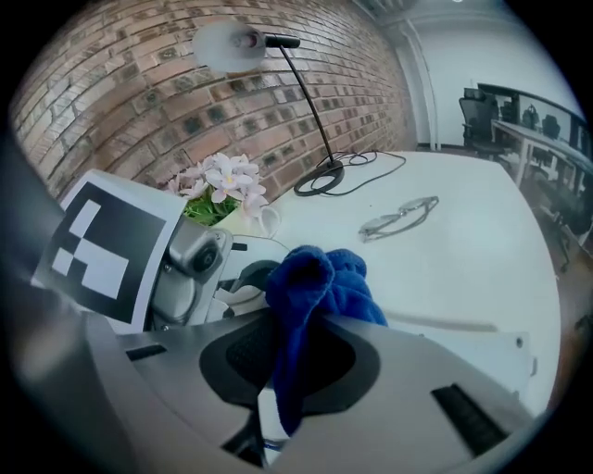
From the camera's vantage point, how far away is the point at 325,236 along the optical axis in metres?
0.22

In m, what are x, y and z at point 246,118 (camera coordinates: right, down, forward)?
(-0.132, -0.319, 0.305)

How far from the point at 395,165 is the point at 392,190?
151mm

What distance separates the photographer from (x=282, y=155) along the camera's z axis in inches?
16.03

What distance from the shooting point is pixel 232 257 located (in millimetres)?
97

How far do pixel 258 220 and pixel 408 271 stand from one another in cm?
25.1

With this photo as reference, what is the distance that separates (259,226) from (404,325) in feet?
0.86

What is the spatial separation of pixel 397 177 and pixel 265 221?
1.084ft

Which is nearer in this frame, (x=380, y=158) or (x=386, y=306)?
(x=386, y=306)

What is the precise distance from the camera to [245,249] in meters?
0.10

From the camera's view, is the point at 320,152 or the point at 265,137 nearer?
the point at 265,137

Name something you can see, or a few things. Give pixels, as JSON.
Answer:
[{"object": "cloth", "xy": [320, 287]}]

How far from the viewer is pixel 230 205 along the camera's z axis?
25.5 centimetres

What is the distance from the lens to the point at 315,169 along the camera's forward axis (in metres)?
0.46

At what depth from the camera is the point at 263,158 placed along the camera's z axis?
372 mm

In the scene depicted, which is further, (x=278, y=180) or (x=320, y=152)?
(x=320, y=152)

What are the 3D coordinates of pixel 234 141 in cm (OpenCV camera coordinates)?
(-15.7, -24.7, 30.7)

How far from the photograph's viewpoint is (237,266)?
9.7 cm
